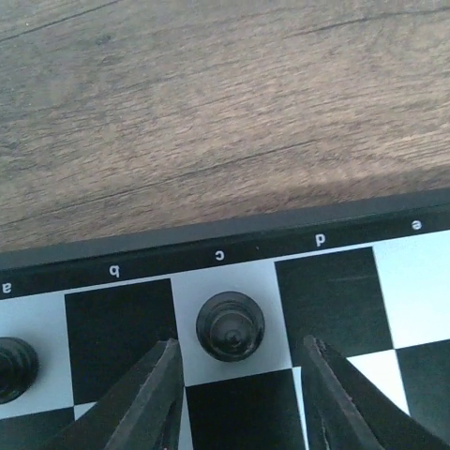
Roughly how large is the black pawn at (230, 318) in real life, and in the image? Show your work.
Actual span ≈ 1.9 cm
Edges: (230, 292), (230, 361)
Apparent span = 361 - 292 = 69 px
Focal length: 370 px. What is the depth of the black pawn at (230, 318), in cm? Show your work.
Depth = focal length · actual span / apparent span = 370 · 1.9 / 69 = 10.2 cm
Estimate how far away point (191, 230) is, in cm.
11.4
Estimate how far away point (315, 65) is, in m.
0.144
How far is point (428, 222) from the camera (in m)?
0.117
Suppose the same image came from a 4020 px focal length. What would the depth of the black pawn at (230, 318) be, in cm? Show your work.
Depth = focal length · actual span / apparent span = 4020 · 1.9 / 69 = 110.7 cm
